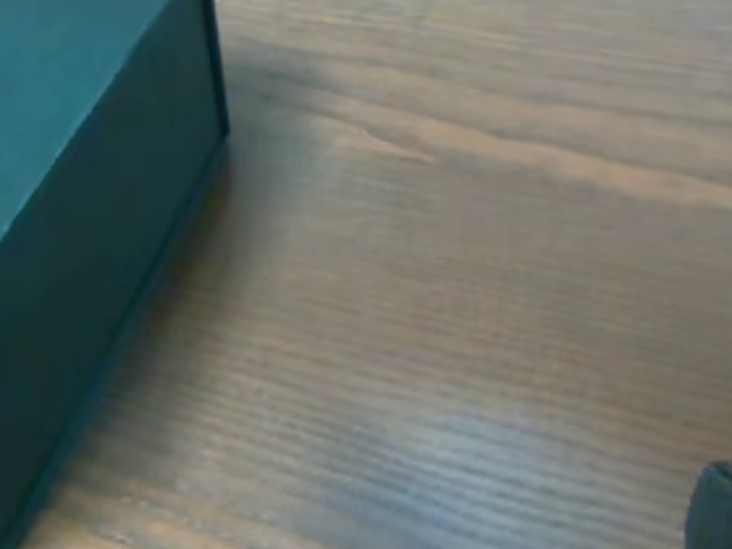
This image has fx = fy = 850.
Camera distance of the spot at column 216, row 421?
25.3cm

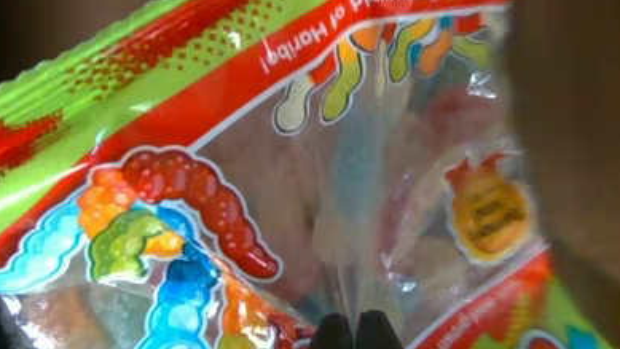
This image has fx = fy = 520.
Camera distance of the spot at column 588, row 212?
15.7cm

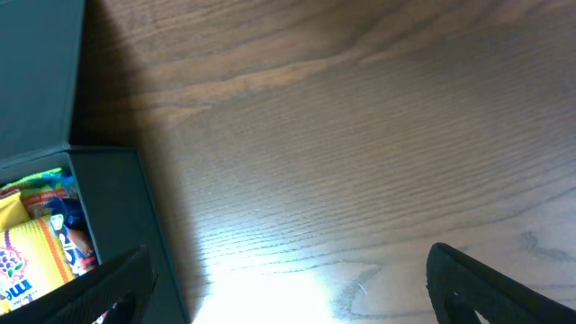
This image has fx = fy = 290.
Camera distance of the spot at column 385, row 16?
25.4cm

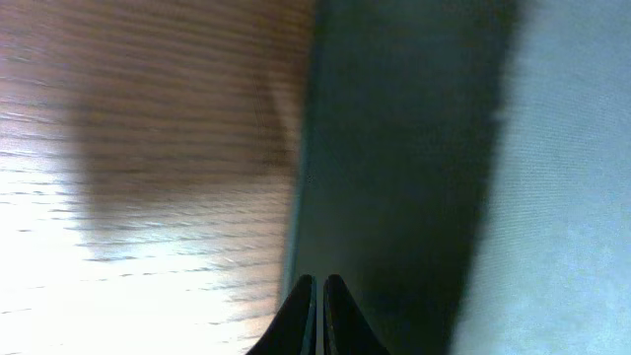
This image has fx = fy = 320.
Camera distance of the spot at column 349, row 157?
12.6cm

